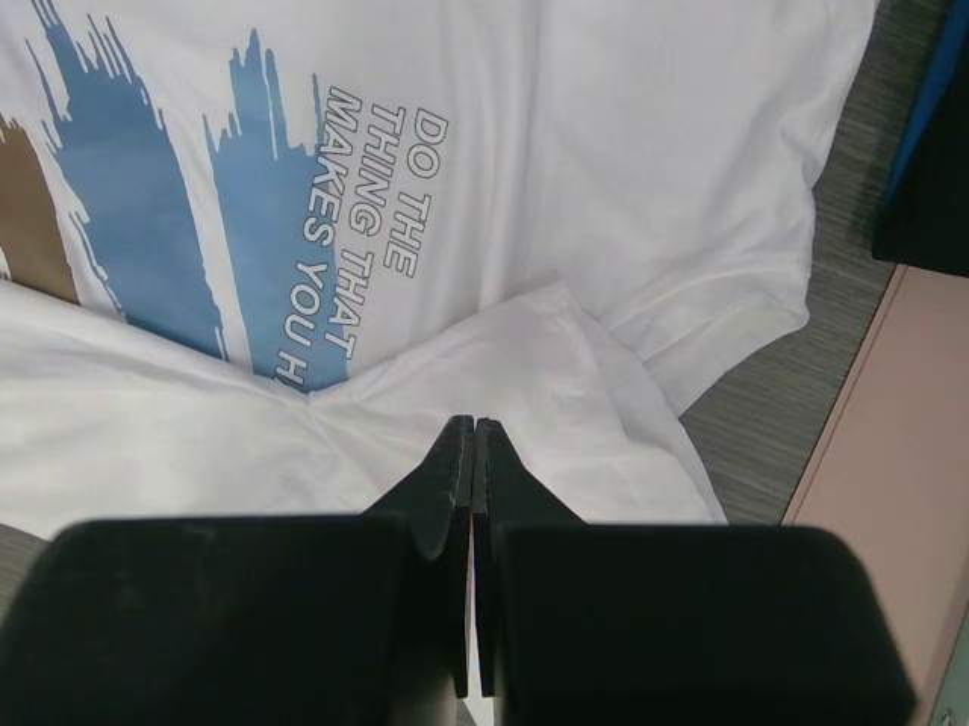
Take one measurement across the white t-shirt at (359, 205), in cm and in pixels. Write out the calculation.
Physical size ≈ 28.5 cm
Opposite edges: (53, 205), (810, 205)
Apparent size = 810 - 53 = 757 px
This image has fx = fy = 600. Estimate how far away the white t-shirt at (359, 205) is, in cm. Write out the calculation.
Distance from the camera = focal length · physical size / apparent size = 600 · 28.5 / 757 = 22.6 cm
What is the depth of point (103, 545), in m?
0.034
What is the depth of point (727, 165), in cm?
21.9
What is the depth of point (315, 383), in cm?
24.0
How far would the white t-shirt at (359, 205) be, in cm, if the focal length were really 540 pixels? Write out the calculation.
Distance from the camera = focal length · physical size / apparent size = 540 · 28.5 / 757 = 20.3 cm
